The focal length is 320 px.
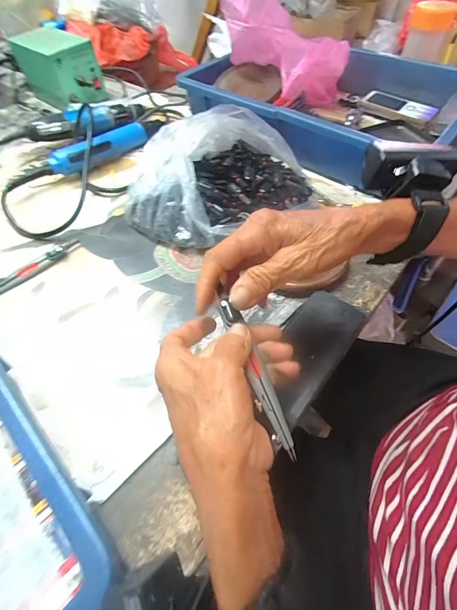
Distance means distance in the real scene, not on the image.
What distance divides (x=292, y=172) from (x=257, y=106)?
0.358 feet

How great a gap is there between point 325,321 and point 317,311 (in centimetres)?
1.4

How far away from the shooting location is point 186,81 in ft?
1.72

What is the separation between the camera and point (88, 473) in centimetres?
25.4

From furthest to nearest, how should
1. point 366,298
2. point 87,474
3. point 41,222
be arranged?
point 41,222, point 366,298, point 87,474

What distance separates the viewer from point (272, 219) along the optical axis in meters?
0.21

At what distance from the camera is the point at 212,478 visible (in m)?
0.14

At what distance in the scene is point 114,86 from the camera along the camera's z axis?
0.69 m

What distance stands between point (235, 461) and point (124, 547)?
0.15m

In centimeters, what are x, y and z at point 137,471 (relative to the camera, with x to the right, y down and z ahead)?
(-7.2, 13.3, 25.3)

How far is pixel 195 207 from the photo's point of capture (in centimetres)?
36.1

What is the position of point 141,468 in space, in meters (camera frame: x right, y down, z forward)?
(-0.070, 0.131, 0.255)

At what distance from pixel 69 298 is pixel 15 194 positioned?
0.746 feet

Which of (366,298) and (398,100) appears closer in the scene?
(366,298)

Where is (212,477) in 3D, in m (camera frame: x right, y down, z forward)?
(-0.007, 0.075, 0.139)

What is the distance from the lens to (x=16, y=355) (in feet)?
1.04

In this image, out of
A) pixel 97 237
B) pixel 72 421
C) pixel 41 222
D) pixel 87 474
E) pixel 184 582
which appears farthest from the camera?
pixel 41 222

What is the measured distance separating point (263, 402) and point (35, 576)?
19.4 centimetres

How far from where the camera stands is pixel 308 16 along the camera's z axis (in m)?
0.73

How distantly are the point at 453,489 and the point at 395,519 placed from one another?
0.06m

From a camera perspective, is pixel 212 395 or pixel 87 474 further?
pixel 87 474

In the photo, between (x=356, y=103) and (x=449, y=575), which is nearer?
(x=449, y=575)

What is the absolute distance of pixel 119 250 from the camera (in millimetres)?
404
